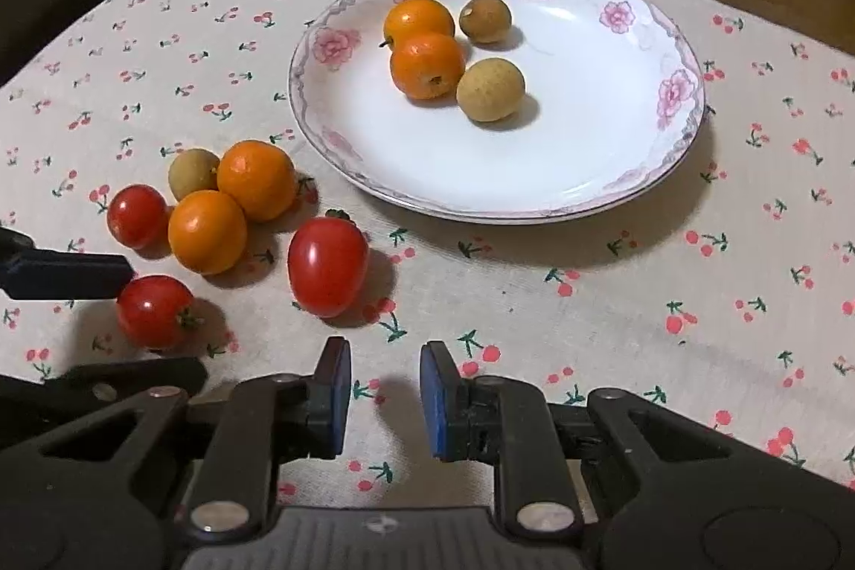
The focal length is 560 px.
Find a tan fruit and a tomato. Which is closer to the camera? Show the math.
Tan fruit: at (490, 91), depth ≈ 22.9 cm
Tomato: at (329, 248), depth ≈ 19.3 cm
Comparison: 19.3 < 22.9
Closer: tomato
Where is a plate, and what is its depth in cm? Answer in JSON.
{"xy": [609, 114], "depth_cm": 23.6}
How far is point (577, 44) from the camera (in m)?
0.266
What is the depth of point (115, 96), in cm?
30.1
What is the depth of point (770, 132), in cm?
22.5
